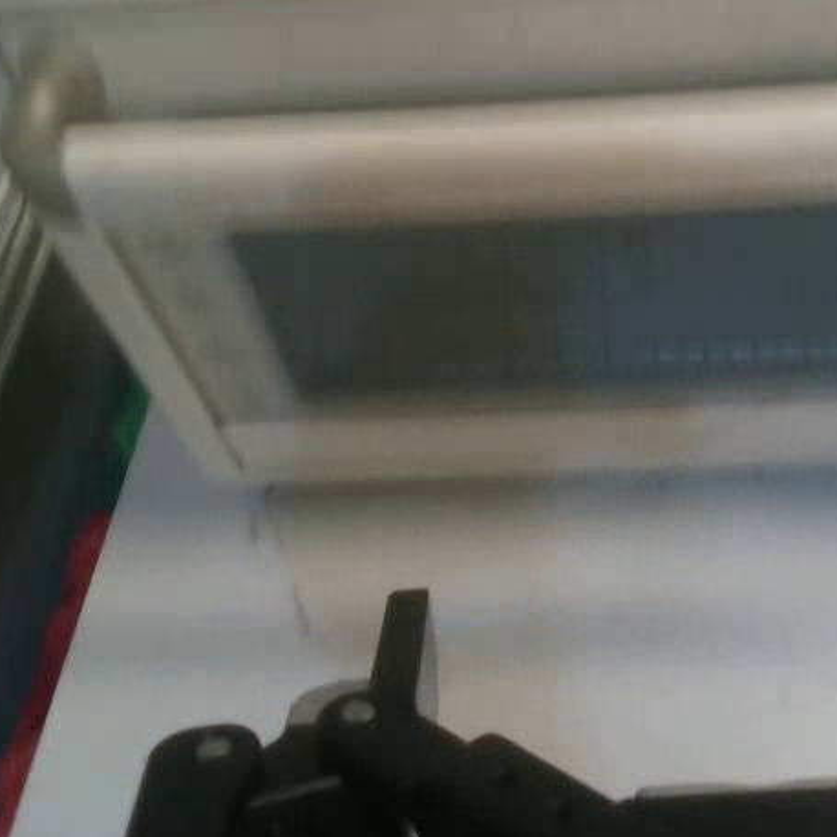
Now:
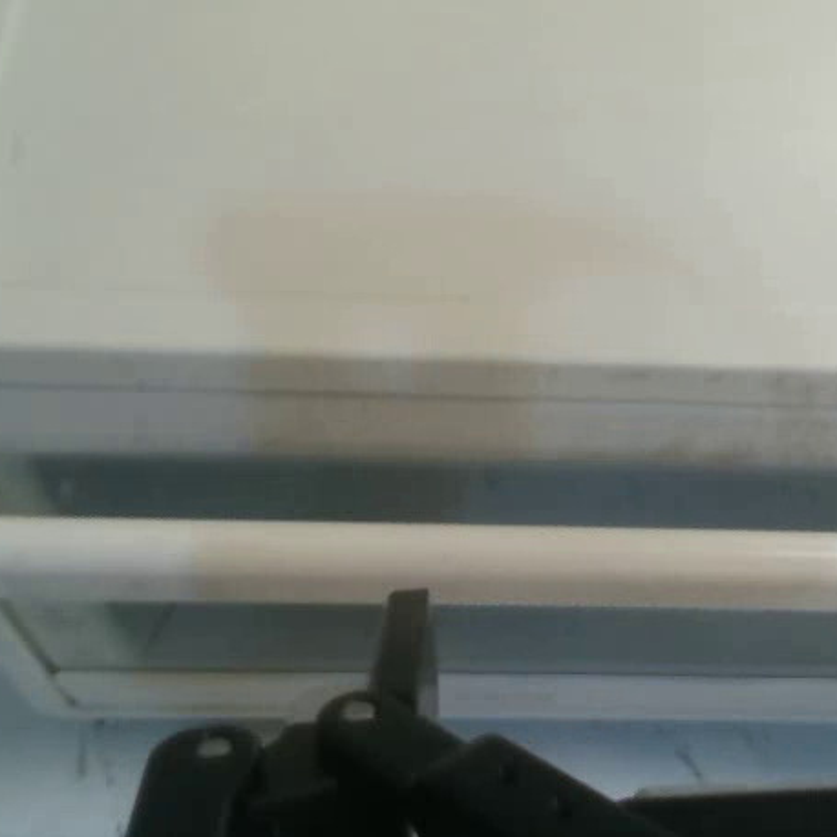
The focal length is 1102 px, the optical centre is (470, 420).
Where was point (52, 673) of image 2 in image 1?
[218, 425]
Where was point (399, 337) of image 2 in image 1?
out of view
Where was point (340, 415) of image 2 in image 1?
[487, 30]
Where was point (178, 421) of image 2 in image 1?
[318, 53]
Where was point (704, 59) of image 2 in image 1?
out of view
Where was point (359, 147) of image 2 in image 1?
out of view
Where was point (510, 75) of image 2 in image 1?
out of view
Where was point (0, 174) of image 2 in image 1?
out of view
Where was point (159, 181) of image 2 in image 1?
out of view
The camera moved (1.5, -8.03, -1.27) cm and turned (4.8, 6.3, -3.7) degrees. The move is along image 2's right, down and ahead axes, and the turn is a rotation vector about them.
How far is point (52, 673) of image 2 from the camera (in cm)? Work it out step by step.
In image 1: (218, 425)
Lens distortion: small
Corrected for the turn = (218, 425) rotated by (-4.8, -6.3, 3.7) degrees = (83, 498)
Shift in y = 498 - 673 = -175 px
Pixels from centre = 498 - 420 = 78 px
Depth = (focal length * move down - pixels from centre * move ahead) / shift = (1102 * (-8.03) - 78 * (-1.27)) / (-175) = (-8849.06 - (-99.06)) / (-175) = -8750 / (-175) = 50.0 cm
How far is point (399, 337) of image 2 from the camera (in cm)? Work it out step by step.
In image 1: out of view, so can't triangulate
Depth ≈ 31.0 cm
